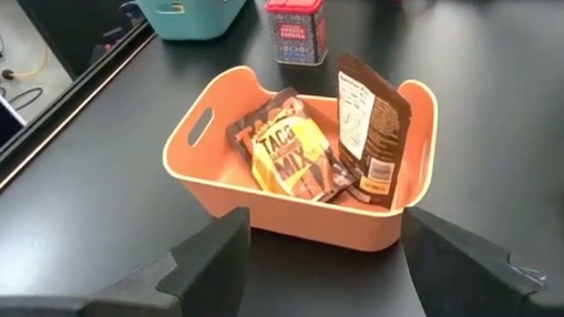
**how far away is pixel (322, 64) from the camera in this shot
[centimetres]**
47.3 cm

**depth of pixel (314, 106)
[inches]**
13.9 in

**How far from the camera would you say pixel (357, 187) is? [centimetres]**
30.8 cm

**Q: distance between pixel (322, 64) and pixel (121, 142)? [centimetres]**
26.9 cm

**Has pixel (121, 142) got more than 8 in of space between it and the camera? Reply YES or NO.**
YES

